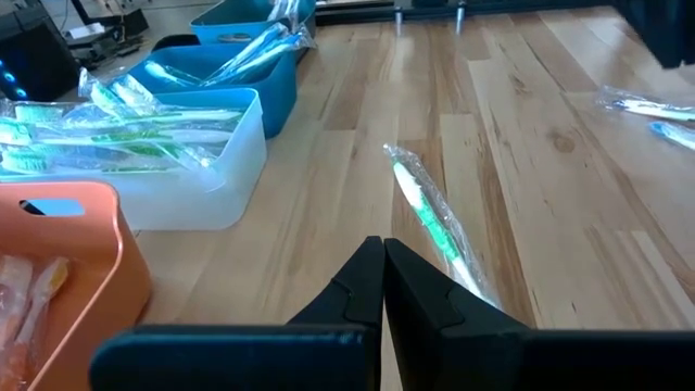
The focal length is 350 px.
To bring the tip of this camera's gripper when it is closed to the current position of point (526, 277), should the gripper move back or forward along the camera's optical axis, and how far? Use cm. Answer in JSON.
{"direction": "forward", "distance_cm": 12.1}

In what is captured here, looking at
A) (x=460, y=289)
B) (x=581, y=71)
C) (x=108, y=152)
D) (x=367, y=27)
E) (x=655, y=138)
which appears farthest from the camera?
(x=367, y=27)

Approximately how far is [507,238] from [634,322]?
8.5cm

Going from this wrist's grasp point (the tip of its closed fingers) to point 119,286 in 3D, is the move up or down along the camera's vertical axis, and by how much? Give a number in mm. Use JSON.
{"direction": "down", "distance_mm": 33}

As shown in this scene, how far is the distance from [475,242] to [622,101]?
0.876ft

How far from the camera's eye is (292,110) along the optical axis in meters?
0.440

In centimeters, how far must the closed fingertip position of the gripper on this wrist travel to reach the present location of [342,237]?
16.6

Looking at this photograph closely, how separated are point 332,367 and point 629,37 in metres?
0.662

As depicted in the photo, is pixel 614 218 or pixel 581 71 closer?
pixel 614 218

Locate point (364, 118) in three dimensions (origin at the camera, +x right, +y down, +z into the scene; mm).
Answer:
(17, -92, 406)

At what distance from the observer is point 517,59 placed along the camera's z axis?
1.586 feet

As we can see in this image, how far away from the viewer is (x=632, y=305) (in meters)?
0.208

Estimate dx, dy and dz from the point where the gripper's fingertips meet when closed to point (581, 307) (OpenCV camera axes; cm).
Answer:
(13.0, 4.7, 10.1)

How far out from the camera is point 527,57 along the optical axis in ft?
1.595

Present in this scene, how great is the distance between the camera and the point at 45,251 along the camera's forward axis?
10.40 inches

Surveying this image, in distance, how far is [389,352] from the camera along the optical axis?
0.204 meters

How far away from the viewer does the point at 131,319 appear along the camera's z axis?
22.4 centimetres

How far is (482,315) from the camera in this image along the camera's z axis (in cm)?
6.1

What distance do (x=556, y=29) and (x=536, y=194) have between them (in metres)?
0.413

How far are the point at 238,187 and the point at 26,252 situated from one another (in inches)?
6.38

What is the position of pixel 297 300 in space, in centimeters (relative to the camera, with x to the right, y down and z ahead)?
(-3.6, 6.8, 23.7)

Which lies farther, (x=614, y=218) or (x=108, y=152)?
(x=108, y=152)

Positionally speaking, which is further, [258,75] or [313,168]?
[258,75]

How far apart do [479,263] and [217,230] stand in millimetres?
207

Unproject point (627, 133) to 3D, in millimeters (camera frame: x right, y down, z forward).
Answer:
(265, -63, 333)

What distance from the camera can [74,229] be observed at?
24.8 cm

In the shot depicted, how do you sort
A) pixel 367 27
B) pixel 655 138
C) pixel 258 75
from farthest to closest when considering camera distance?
pixel 367 27
pixel 258 75
pixel 655 138
